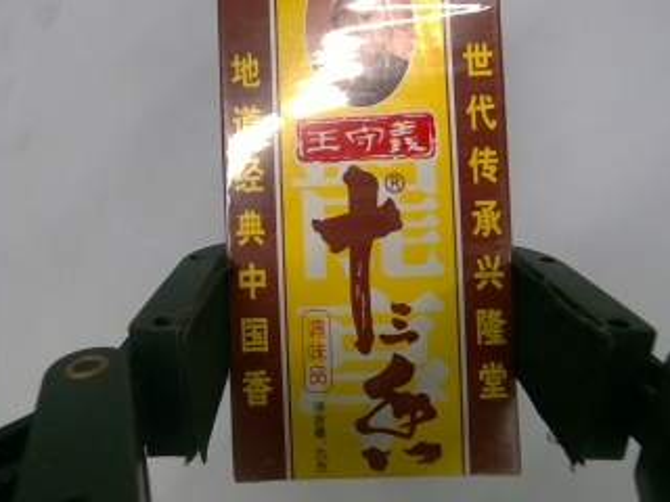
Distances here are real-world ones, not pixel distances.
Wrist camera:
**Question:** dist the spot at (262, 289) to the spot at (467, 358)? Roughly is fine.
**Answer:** 4 cm.

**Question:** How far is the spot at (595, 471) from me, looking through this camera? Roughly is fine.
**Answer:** 15 cm.

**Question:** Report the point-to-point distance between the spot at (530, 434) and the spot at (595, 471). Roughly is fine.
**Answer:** 2 cm.

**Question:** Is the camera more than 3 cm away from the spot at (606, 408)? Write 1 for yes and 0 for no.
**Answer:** 1

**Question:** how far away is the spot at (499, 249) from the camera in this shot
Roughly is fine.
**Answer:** 8 cm.

